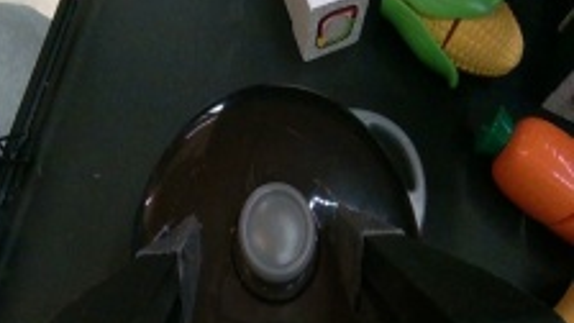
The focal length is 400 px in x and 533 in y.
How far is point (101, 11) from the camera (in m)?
0.31
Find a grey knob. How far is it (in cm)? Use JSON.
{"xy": [275, 237], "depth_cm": 16.2}
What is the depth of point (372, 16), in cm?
30.5
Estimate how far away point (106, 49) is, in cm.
30.3
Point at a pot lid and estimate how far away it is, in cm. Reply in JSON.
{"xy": [275, 257], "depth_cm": 16.0}
